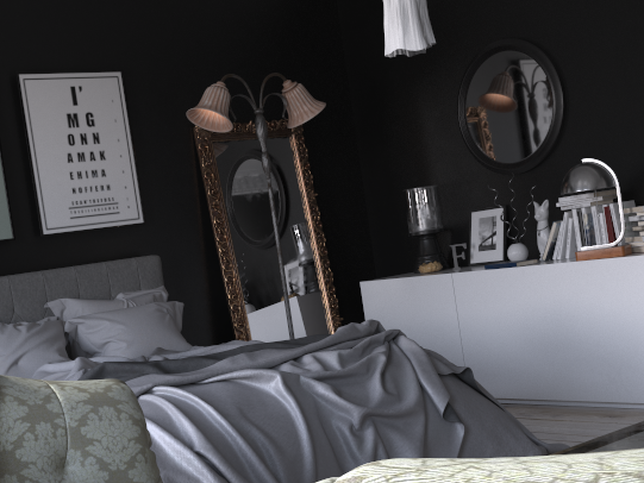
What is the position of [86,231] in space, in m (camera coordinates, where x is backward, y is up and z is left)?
(-6.97, 0.07, 1.57)

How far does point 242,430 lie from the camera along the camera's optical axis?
14.3ft

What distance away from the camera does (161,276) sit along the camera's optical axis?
23.6 feet

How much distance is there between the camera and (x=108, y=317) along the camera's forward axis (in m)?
6.39

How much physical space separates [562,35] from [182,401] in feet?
12.9

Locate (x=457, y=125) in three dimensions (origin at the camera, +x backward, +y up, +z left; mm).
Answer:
(-7800, 840, -980)

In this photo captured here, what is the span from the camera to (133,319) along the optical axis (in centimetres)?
641

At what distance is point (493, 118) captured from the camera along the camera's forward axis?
7.50 m

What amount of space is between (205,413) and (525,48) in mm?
3920

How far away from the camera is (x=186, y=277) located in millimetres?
7492

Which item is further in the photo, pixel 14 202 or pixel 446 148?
pixel 446 148

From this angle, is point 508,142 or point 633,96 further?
point 508,142

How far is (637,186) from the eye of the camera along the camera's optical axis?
6.73 meters

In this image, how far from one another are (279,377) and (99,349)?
6.83 ft

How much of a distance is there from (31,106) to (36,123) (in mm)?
111

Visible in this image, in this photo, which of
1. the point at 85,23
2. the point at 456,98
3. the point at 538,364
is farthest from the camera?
the point at 456,98

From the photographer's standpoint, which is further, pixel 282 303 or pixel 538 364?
pixel 282 303

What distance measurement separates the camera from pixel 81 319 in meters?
6.36

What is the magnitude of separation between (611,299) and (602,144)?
1192 millimetres

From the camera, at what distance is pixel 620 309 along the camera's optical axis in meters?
6.13

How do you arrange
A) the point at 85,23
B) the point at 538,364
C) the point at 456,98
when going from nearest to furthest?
the point at 538,364 → the point at 85,23 → the point at 456,98

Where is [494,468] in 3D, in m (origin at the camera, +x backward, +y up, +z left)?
(-0.38, -0.08, -0.06)

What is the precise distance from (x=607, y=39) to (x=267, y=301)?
2.93 metres
